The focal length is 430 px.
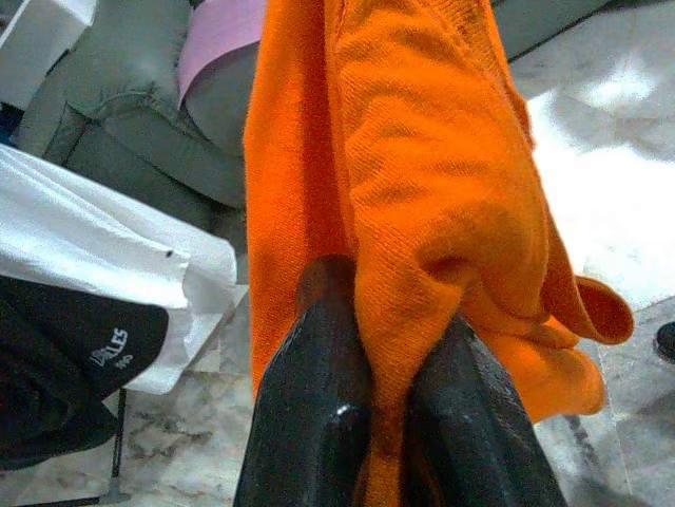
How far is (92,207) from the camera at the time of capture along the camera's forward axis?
2.604ft

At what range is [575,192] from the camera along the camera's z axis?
844 millimetres

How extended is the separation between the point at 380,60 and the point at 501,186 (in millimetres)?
33

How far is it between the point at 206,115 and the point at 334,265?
0.93m

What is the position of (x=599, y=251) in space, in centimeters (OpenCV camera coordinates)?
(47.5, -0.5, 77.1)

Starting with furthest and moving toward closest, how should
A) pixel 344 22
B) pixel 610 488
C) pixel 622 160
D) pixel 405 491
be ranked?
pixel 622 160 > pixel 610 488 > pixel 344 22 > pixel 405 491

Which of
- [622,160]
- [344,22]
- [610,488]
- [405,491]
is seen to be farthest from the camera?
[622,160]

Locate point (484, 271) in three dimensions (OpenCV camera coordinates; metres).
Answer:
(0.027, 0.003, 0.080)

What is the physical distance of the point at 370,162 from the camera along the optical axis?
7.4 centimetres

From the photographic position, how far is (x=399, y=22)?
8.5 centimetres

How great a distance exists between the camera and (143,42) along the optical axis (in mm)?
920

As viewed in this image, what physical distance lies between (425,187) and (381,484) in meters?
0.05

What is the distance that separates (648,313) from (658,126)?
393 millimetres

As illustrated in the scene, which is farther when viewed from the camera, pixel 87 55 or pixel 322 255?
pixel 87 55

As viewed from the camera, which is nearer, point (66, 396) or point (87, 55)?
point (66, 396)

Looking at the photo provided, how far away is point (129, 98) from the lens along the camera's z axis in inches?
34.72

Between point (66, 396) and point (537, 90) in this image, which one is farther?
point (537, 90)

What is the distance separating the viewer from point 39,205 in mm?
739

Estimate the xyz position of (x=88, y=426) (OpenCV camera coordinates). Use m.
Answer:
(-0.432, 0.295, 0.728)

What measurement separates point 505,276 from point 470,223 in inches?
0.96

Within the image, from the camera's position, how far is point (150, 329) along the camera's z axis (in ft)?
2.74

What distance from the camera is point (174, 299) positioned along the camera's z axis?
893 mm

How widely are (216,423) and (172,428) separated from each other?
13.6 centimetres
